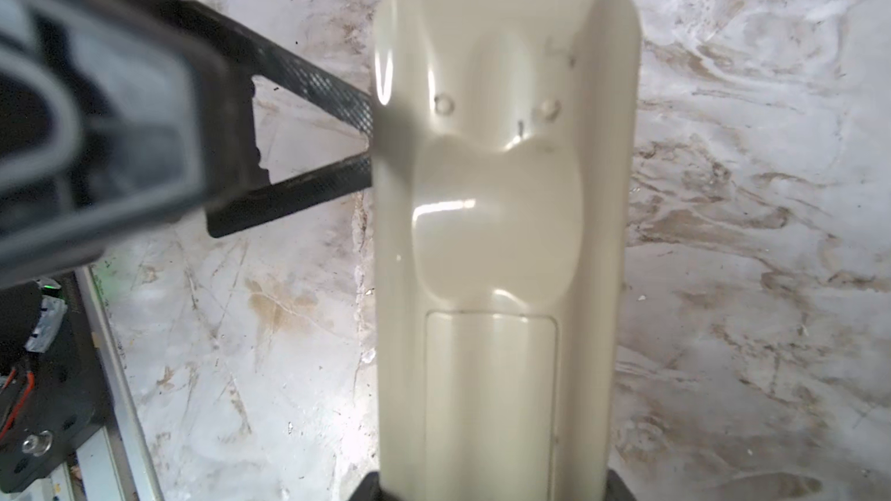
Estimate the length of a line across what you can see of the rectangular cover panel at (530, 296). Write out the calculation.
Actual span ~ 4.5 cm
Opposite edges: (376, 296), (618, 296)
Span in pixels = 618 - 376 = 242 px
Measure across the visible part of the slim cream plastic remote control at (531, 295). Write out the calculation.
Actual span ~ 4.5 cm
Opposite edges: (376, 295), (618, 295)
Span in pixels = 618 - 376 = 242 px
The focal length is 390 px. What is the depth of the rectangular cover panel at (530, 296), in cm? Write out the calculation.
Distance from the camera = focal length * actual span / span in pixels = 390 * 4.5 / 242 = 7.3 cm
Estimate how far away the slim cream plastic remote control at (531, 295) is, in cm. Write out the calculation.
Distance from the camera = focal length * actual span / span in pixels = 390 * 4.5 / 242 = 7.3 cm
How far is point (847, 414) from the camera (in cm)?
16.7
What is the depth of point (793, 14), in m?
0.238
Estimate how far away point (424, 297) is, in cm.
7.0
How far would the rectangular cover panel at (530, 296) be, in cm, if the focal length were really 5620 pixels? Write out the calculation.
Distance from the camera = focal length * actual span / span in pixels = 5620 * 4.5 / 242 = 104.5 cm
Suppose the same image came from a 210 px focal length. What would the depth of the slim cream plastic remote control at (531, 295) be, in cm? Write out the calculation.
Distance from the camera = focal length * actual span / span in pixels = 210 * 4.5 / 242 = 3.9 cm
